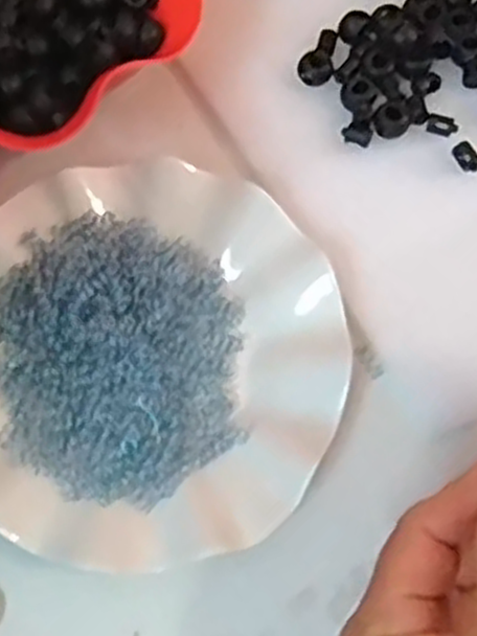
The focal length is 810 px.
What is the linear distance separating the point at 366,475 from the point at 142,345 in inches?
4.34

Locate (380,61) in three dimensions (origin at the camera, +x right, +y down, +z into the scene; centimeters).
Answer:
(7.2, -13.1, 41.6)

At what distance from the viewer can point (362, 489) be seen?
353 mm

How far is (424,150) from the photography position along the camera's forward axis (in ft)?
1.32

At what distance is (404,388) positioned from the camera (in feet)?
1.21

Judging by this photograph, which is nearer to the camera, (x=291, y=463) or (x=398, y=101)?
(x=291, y=463)

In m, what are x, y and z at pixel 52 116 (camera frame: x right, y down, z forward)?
(-0.088, -0.096, 0.376)

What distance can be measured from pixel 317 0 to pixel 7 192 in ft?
0.67

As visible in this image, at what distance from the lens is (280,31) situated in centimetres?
44.8

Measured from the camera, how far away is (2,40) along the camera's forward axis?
0.37m

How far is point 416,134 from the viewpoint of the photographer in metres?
0.41

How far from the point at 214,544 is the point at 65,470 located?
0.07 m

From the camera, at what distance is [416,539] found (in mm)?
280

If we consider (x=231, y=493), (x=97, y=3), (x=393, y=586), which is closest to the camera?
(x=393, y=586)

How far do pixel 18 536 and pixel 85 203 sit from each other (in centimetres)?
15.5

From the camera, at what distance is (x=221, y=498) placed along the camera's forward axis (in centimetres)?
33.7

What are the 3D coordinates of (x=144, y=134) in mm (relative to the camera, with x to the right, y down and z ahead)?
(-49, -97, 421)

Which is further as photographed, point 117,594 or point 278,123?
point 278,123

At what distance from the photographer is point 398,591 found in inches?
10.76

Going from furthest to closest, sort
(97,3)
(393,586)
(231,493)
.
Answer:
(97,3) > (231,493) > (393,586)

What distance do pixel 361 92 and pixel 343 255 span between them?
8.8 centimetres

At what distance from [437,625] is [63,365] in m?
0.18

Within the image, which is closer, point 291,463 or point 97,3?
point 291,463
